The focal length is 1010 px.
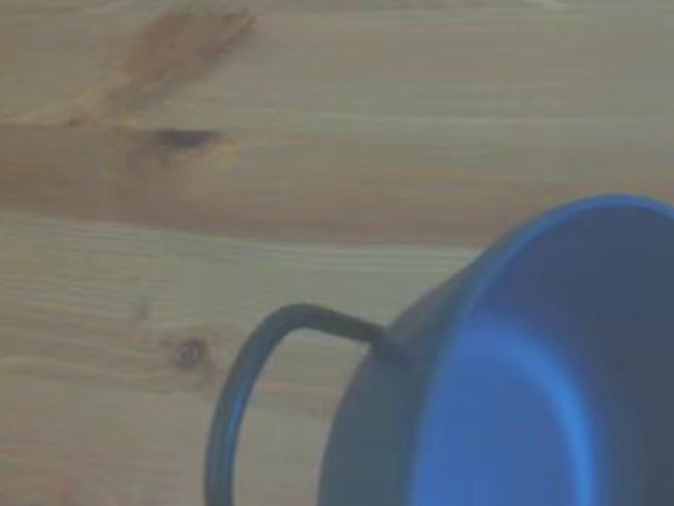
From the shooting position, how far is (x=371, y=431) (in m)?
0.179

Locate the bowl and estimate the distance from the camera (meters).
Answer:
[584, 475], 0.260 meters

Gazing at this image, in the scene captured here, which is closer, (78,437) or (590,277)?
(590,277)

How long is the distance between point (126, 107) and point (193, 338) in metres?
0.098

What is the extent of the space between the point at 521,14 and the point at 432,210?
0.235ft

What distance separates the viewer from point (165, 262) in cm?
34.8

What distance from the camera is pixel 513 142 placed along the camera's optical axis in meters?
0.315

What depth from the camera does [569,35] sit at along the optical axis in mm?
321

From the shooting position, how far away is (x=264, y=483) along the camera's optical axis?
306mm

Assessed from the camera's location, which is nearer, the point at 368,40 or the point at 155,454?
the point at 155,454

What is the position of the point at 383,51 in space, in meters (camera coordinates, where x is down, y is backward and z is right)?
(-0.068, -0.345, 0.016)

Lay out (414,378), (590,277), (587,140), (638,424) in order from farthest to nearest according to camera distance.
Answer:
(587,140) > (638,424) > (590,277) > (414,378)

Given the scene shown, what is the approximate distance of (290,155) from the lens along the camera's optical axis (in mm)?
344

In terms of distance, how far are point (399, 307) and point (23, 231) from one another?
15.0cm

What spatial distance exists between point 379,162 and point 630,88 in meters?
0.081

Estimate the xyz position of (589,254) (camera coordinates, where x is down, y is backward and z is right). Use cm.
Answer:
(0.0, -22.5, 5.7)

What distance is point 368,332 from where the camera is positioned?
0.210 meters

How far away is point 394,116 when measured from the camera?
0.335m
